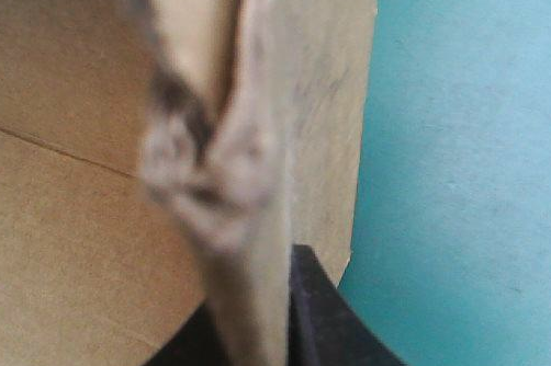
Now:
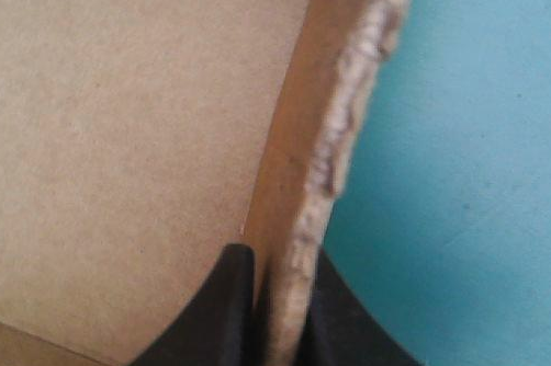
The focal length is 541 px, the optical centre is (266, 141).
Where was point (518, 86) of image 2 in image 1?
out of view
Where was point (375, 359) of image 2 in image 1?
on the gripper
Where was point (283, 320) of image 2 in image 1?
moved
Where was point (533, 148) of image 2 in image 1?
out of view
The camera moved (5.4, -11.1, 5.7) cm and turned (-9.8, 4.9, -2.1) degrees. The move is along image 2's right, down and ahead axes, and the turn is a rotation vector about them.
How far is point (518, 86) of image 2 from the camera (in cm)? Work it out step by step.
Same point in image 1: out of view, so can't triangulate
Estimated depth ≈ 17.2 cm
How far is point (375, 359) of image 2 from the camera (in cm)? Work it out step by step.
Same point in image 1: it moves with the camera, so can't triangulate
Estimated depth ≈ 7.6 cm
